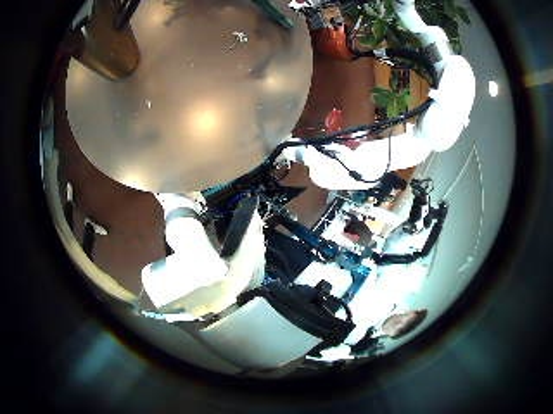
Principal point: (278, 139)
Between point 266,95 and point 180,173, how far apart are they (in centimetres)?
34.1

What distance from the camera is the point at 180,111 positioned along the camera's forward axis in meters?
0.259

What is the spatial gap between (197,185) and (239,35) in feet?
1.456

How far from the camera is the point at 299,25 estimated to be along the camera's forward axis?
1.476ft

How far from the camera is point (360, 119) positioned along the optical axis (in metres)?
3.557

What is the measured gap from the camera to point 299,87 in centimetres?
51.1

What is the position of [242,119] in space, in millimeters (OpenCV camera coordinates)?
(-105, -59, 374)

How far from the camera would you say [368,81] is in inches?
151.37

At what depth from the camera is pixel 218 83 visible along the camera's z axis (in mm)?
307

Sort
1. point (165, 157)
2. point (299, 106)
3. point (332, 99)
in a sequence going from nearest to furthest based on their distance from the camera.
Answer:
point (165, 157), point (299, 106), point (332, 99)

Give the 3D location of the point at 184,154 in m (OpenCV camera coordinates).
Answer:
(-0.235, 0.036, 0.280)

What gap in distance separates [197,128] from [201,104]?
0.061 metres

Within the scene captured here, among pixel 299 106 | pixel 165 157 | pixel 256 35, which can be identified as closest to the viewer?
pixel 165 157

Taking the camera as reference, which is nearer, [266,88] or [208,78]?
[208,78]

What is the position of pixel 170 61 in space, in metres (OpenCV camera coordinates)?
(-0.252, -0.184, 0.214)

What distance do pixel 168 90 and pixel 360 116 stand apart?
431.3 centimetres

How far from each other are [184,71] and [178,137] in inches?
6.23

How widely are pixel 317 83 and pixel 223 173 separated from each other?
1869mm

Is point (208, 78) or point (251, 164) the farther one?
point (251, 164)

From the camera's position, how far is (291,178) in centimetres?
181.7

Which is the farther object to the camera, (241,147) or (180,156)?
(241,147)

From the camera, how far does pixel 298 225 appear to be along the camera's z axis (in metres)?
0.714

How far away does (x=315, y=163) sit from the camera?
1.249 feet
